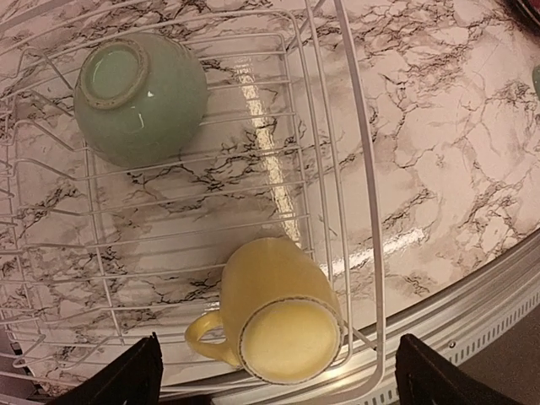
What is the position of the mug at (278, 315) relative to the gripper's fingertip point, as x, y, z in cm with camera axes x right, y down, z forward? -> (0.1, -0.2, 3.7)
